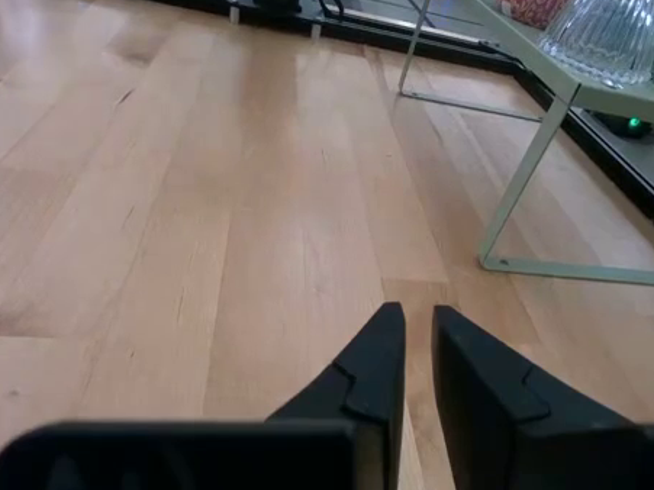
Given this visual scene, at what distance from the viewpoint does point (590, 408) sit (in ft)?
0.19

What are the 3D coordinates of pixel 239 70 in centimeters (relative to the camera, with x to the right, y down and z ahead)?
(-8.9, -18.3, 50.5)

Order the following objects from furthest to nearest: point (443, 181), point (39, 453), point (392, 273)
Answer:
point (443, 181)
point (392, 273)
point (39, 453)

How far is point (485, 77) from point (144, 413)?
645 mm

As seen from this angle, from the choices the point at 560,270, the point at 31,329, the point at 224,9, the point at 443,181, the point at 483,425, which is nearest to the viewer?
the point at 483,425

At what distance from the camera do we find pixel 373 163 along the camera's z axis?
1.329ft

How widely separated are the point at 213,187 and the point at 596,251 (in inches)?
11.93

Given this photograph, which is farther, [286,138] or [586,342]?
[286,138]

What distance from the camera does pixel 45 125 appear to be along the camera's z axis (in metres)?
0.36

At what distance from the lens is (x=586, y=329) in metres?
0.29

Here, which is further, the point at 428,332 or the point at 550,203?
the point at 550,203

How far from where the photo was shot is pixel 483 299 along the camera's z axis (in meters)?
0.29

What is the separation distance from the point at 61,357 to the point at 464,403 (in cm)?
19.6

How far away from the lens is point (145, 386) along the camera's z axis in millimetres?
212

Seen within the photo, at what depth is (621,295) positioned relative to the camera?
0.32 m

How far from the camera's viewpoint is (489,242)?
12.21 inches

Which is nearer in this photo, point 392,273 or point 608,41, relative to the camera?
point 608,41

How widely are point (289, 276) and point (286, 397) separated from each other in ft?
0.27

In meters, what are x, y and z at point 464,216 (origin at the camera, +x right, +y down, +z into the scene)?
(0.110, -0.023, 0.366)

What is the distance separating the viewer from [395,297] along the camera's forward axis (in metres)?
0.28

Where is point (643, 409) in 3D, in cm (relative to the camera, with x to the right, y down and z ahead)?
(17.7, 9.2, 24.4)

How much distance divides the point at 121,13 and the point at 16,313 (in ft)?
1.50

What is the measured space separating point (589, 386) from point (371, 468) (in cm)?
25.5
